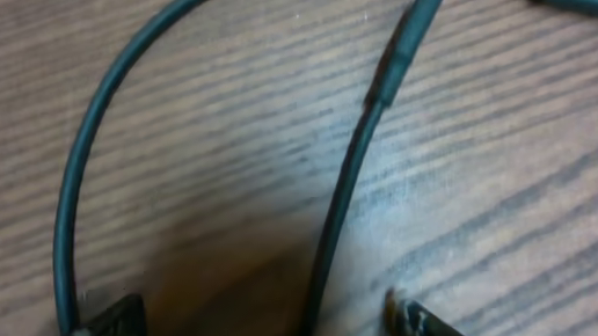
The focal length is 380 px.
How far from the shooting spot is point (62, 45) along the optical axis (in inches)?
4.30

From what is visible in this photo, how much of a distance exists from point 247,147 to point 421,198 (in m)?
0.050

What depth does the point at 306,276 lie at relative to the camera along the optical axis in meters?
0.100

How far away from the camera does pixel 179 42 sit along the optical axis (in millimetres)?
110

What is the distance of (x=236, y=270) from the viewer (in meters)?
0.099

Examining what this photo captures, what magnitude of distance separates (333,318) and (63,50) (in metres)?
0.110

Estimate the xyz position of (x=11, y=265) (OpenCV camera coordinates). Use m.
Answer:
(-0.080, 0.027, 0.098)

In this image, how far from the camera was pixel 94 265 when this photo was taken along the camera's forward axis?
98mm

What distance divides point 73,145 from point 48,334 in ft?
0.171

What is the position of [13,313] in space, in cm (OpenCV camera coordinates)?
(-7.8, 4.0, 9.5)

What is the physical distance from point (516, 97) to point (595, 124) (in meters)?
0.022

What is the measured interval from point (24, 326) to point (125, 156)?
0.053 metres

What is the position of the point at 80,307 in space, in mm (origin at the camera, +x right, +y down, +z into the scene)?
(-59, 38, 96)

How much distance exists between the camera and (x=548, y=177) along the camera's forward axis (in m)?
0.107

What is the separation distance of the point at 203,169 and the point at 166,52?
37 mm

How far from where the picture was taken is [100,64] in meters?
0.109

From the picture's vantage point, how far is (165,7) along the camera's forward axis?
0.365 ft

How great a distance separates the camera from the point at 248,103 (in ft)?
0.354
